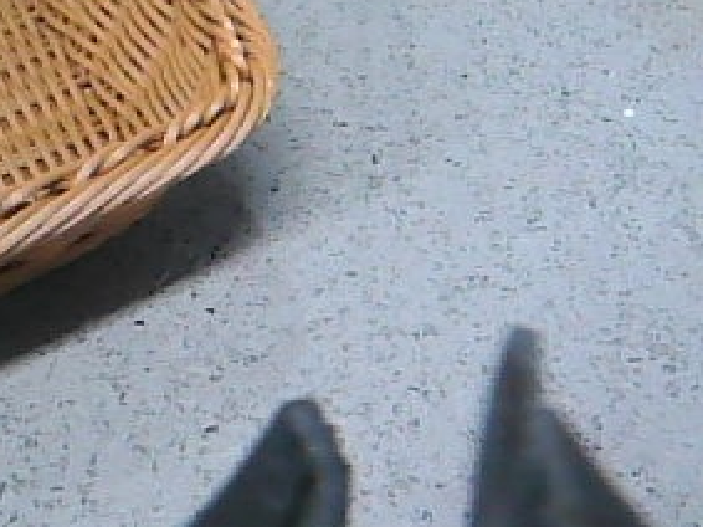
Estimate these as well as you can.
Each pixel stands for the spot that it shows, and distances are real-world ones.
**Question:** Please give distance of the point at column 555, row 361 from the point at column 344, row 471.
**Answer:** Around 24.1 cm

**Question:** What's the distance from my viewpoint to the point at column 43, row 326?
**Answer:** Around 34.8 cm

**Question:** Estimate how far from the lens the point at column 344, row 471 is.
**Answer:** Around 10.2 cm

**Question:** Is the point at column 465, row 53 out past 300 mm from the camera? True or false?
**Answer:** True

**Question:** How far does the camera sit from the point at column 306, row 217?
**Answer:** Around 36.7 cm

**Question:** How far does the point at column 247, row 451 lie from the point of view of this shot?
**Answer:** Around 32.2 cm

